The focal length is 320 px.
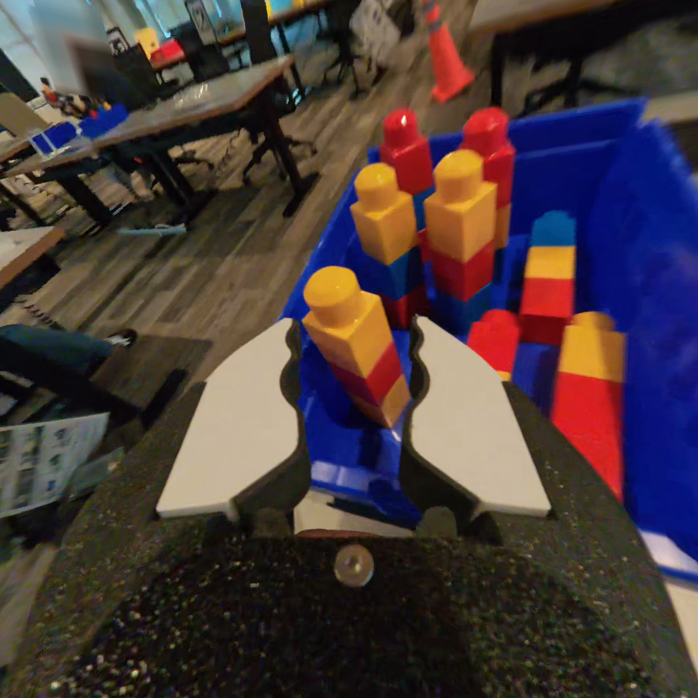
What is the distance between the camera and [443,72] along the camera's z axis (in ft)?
8.314

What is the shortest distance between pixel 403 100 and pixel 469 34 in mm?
2133

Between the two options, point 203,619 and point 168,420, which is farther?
point 168,420

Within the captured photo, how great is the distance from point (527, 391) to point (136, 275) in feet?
9.093

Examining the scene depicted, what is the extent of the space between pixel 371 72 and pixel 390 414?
478.1cm

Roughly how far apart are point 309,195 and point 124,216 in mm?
2154

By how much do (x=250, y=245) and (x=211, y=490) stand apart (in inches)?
89.00

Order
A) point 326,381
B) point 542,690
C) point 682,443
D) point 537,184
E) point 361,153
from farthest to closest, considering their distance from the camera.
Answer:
point 361,153 → point 537,184 → point 326,381 → point 682,443 → point 542,690

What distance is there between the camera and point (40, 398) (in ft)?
5.741

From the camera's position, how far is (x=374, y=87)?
343.2cm

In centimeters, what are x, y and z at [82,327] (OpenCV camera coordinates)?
(-173.2, -13.8, 212.6)

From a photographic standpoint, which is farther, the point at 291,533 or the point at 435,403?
the point at 435,403

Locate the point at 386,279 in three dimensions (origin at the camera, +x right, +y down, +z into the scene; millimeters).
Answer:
(30, -54, 249)

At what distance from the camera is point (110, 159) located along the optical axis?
2339 mm

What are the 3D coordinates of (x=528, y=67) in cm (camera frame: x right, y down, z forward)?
(147.2, -230.5, 257.6)

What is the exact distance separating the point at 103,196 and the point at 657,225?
4.971 meters

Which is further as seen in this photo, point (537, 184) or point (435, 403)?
point (537, 184)

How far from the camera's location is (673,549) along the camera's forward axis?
11.7cm

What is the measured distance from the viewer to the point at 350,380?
0.650 ft

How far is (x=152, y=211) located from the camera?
3.044m

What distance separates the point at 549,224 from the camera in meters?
0.275

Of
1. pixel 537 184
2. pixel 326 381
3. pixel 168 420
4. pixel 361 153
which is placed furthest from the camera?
pixel 361 153

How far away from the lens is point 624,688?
0.126ft
